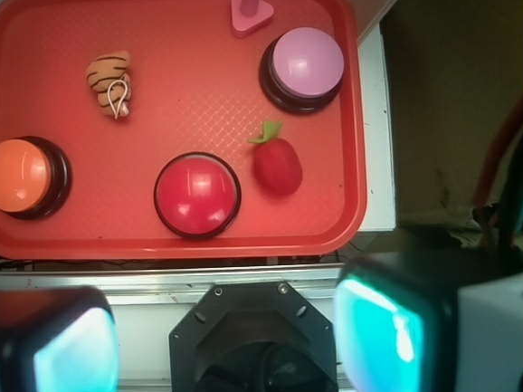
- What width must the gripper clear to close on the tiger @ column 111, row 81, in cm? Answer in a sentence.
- Side to side, the width of the tiger @ column 111, row 81 is about 3.8 cm.
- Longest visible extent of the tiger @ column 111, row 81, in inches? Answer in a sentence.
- The longest side of the tiger @ column 111, row 81 is approximately 2.2 in.
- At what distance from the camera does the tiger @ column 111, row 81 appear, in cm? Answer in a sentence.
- The camera sees the tiger @ column 111, row 81 at a depth of 27.3 cm.
